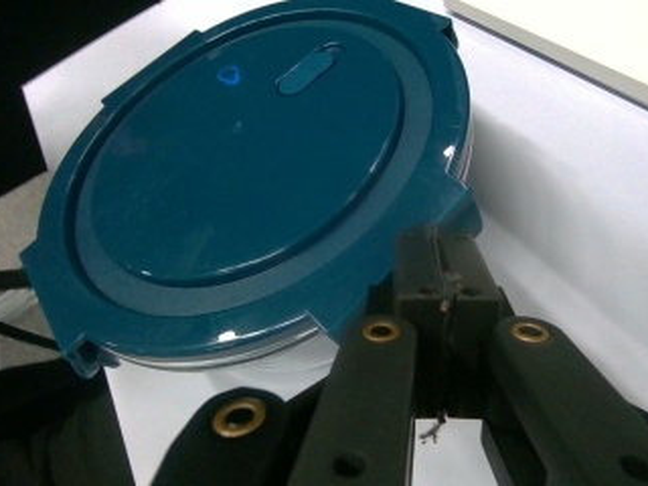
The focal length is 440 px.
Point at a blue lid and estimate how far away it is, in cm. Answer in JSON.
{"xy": [274, 148], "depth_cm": 13.2}
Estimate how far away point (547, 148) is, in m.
0.191
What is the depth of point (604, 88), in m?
0.201
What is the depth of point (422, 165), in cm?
11.2
